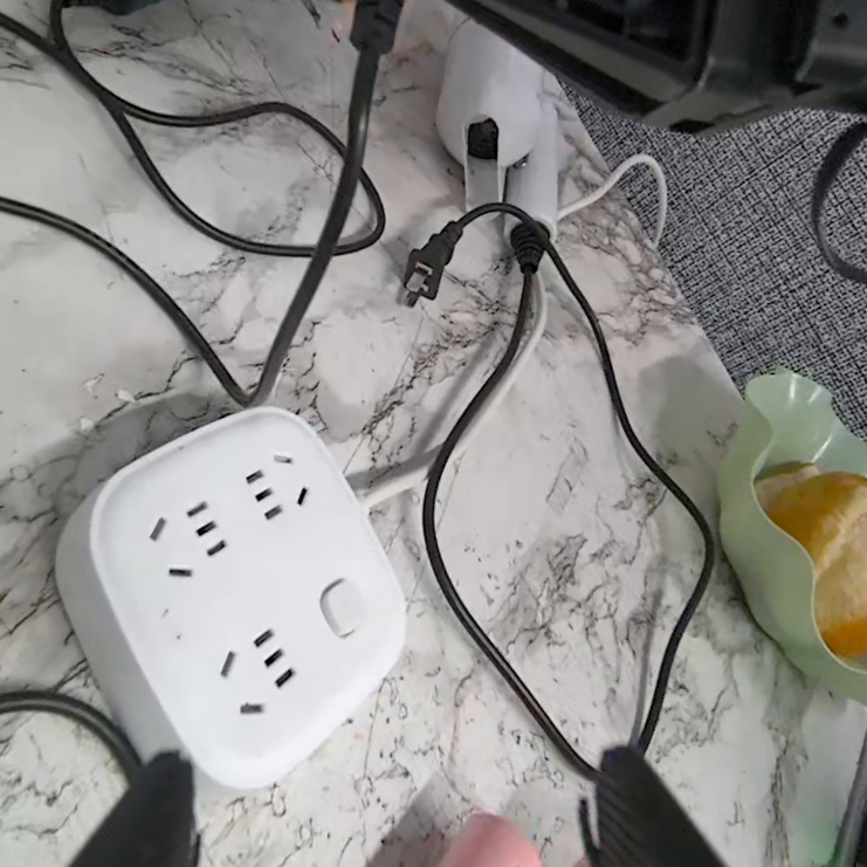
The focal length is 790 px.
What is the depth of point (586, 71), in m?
0.181
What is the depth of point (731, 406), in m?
0.601
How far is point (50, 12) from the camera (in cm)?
31.5
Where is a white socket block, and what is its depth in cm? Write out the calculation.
Pixel: (221, 568)
Edges: (95, 676), (373, 536)
Span in pixels = √((373 - 95)² + (676 - 536)²) = 311 px
True span ≈ 9.7 cm
Distance = focal length · true span / span in pixels = 790 · 9.7 / 311 = 24.6 cm
